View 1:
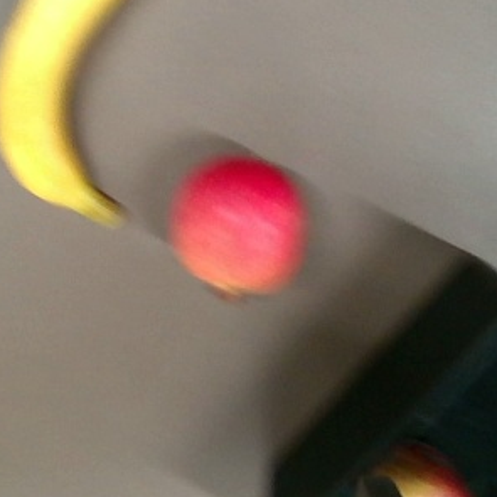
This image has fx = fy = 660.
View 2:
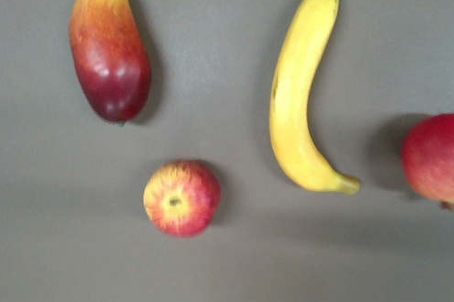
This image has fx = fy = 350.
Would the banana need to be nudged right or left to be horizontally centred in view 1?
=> right
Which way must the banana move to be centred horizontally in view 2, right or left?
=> left
